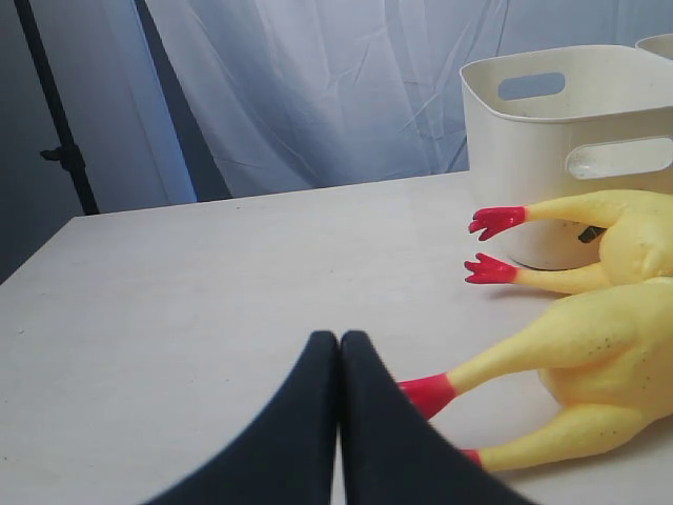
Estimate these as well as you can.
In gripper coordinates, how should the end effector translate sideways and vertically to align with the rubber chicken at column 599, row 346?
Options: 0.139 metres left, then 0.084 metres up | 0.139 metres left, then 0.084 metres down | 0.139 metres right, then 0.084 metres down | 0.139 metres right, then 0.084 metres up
0.139 metres right, then 0.084 metres down
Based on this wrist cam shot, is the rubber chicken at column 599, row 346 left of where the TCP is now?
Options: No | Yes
No
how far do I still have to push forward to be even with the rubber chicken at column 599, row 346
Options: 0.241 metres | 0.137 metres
0.137 metres
